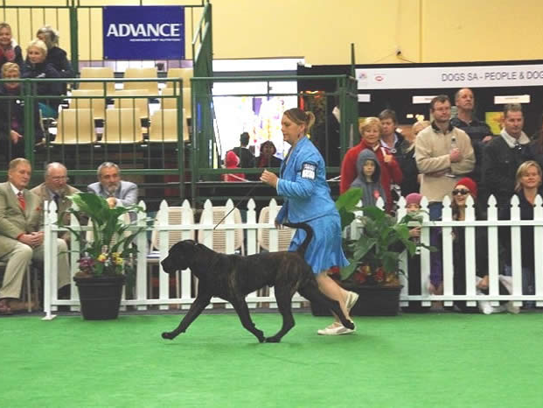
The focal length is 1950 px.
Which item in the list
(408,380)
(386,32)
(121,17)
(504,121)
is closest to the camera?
(408,380)

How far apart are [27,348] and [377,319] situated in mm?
3232

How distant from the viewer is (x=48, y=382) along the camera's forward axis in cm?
1013

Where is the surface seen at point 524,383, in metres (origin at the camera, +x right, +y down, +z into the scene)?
(1.28, 0.91, 9.85)

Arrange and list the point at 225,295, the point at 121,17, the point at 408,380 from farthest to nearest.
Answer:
1. the point at 121,17
2. the point at 225,295
3. the point at 408,380

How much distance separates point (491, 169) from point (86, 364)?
19.0 feet

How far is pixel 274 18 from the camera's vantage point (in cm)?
2854

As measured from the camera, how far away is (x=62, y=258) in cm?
1585

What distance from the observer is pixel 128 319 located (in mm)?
14917

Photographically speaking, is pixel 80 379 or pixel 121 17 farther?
pixel 121 17

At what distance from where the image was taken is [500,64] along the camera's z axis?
26037mm

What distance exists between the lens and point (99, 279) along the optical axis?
14.7 meters

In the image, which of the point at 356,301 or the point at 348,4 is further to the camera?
the point at 348,4

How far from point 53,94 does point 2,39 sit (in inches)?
48.3

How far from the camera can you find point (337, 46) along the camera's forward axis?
2846 centimetres

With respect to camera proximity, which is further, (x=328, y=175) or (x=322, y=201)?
(x=328, y=175)

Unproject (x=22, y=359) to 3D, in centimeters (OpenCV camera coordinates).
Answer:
(-148, 92, 1152)

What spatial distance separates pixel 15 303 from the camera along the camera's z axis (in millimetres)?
15833

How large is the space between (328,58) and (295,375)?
18.4m

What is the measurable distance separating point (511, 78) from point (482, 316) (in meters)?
11.2

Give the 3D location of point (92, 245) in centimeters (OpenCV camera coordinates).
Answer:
(-138, 32, 1496)

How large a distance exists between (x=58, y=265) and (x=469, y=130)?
154 inches

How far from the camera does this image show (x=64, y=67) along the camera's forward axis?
69.7ft
